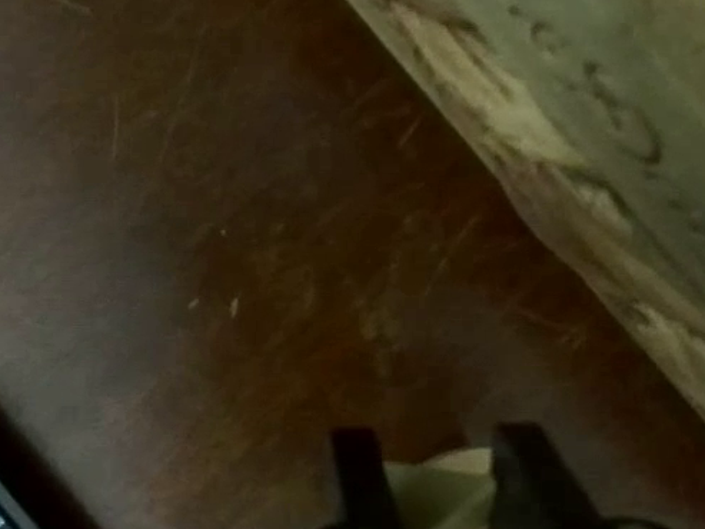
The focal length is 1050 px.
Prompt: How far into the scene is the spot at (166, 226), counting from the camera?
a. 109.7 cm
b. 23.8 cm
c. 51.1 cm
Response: b.

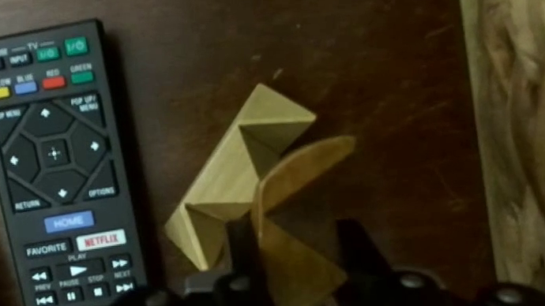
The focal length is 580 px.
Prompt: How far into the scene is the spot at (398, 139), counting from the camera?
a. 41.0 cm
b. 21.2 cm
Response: b.

